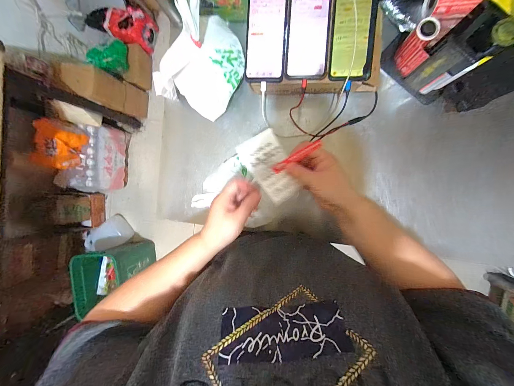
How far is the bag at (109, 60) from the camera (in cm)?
119.8
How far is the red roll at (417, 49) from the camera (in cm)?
43.7
